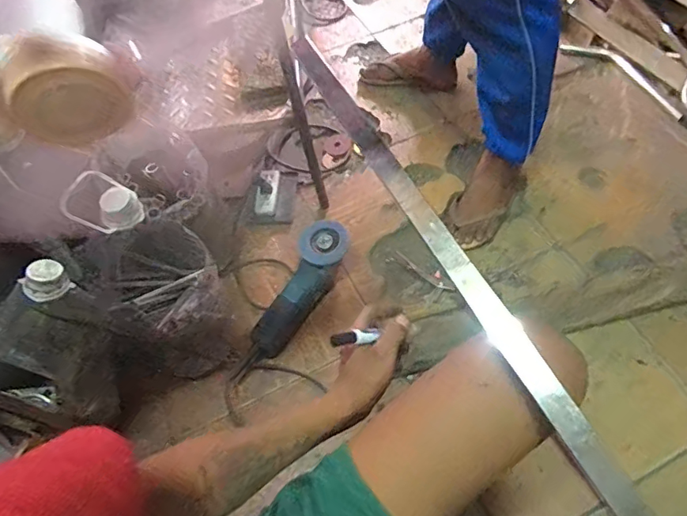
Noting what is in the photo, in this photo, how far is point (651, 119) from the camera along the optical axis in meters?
1.142

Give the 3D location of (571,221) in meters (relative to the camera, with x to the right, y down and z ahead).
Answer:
(0.474, -0.075, 1.019)

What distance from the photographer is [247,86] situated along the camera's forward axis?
2.992ft

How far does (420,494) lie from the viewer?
43.3 cm

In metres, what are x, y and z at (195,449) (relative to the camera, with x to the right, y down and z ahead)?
(-0.135, 0.175, 0.459)

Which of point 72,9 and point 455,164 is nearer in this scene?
point 72,9

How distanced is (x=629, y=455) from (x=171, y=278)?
784 millimetres

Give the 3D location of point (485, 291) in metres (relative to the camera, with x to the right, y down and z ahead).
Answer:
(0.128, 0.030, 0.444)

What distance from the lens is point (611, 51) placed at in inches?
47.54

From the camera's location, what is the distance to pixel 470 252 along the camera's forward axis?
981 mm

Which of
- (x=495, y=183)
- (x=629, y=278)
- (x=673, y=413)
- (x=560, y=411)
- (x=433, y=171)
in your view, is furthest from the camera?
(x=433, y=171)

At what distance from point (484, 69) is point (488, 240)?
326 millimetres

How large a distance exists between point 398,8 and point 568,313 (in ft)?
3.372

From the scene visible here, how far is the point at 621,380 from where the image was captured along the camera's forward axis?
82.6cm

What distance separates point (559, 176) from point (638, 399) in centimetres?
51.0

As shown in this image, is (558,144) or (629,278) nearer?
(629,278)

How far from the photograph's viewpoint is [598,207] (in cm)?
104.8

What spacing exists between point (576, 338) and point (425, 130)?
0.590m

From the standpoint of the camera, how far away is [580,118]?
116.7cm

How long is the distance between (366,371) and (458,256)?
16.0 cm

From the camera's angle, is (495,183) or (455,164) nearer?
(495,183)

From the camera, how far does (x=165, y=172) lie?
883mm

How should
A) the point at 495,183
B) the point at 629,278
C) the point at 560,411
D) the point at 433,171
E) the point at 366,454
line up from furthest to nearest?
1. the point at 433,171
2. the point at 495,183
3. the point at 629,278
4. the point at 366,454
5. the point at 560,411
